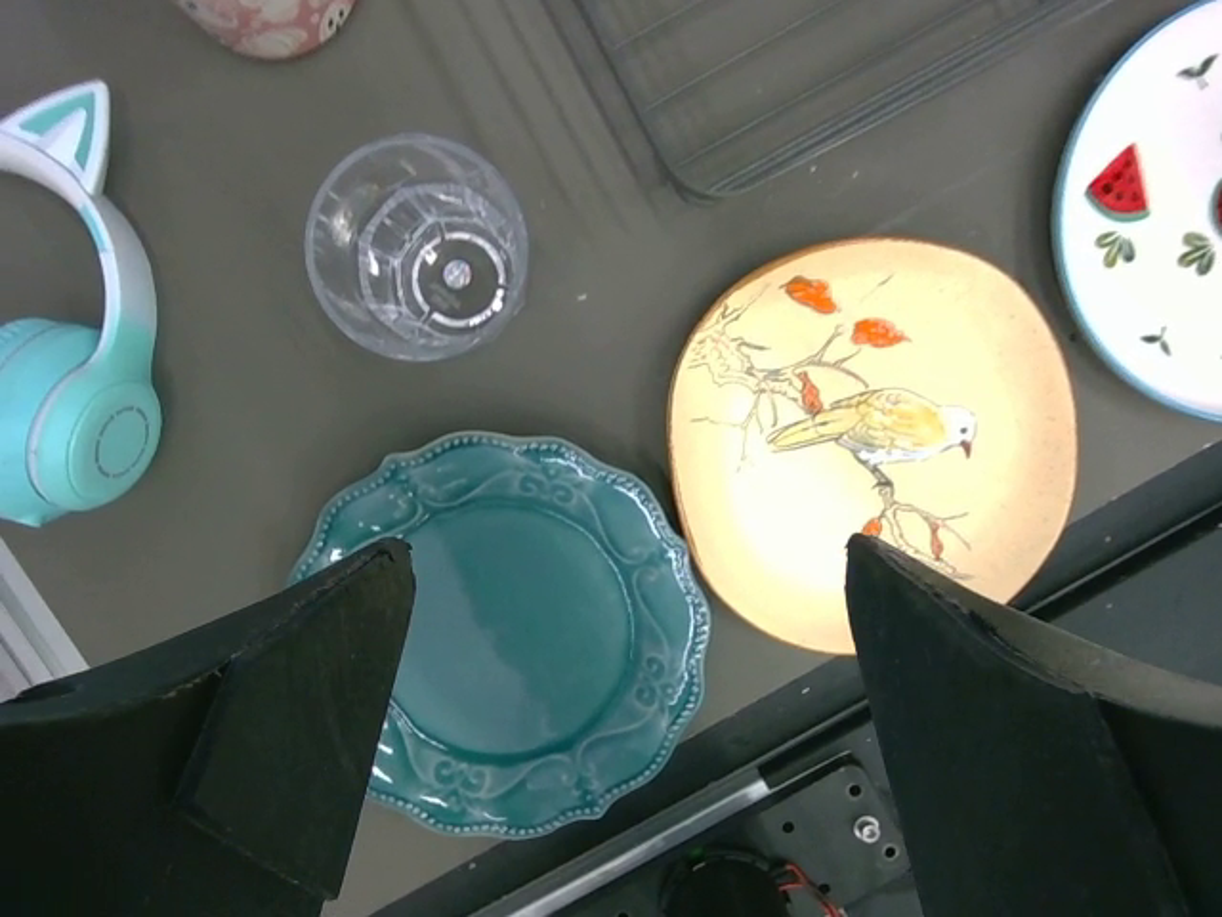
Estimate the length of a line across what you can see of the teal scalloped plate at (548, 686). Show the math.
Physical span ≈ 20.1 cm
Edge pixels: (443, 438), (582, 819)
Apparent span = √((582 - 443)² + (819 - 438)²) = 406 px
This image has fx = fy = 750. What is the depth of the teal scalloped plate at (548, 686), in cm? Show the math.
Depth = focal length × physical span / apparent span = 750 × 20.1 / 406 = 37.1 cm
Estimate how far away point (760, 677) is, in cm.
39.1
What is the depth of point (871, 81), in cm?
36.2
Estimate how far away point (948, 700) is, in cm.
10.1
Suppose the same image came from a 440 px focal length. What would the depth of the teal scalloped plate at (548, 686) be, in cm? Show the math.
Depth = focal length × physical span / apparent span = 440 × 20.1 / 406 = 21.8 cm
